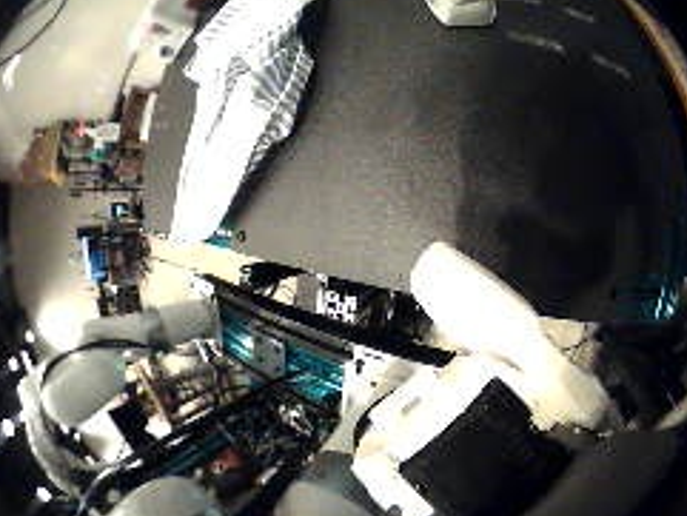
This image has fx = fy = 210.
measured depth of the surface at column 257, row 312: 14.8 inches
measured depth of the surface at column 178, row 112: 14.2 inches
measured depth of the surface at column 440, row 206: 5.8 inches
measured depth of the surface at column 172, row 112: 15.0 inches
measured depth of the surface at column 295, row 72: 6.1 inches
